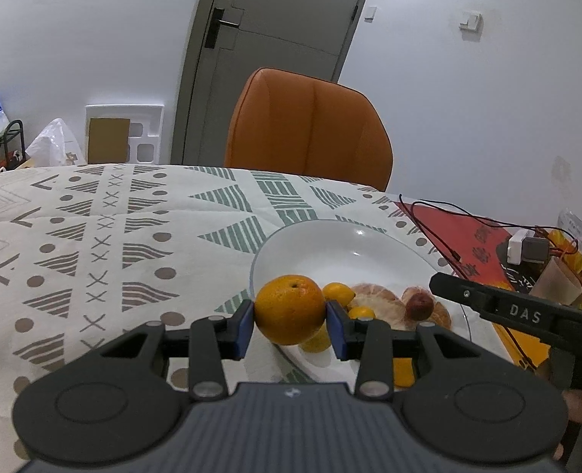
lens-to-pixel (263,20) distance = 46 inches
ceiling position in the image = no ceiling in this image
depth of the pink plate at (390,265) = pink plate not found
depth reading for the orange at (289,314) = 5 inches
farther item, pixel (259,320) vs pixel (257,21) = pixel (257,21)
